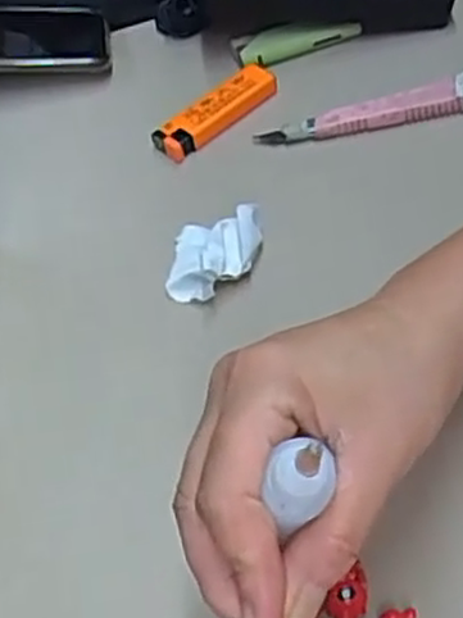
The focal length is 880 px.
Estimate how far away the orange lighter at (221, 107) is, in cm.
50.9
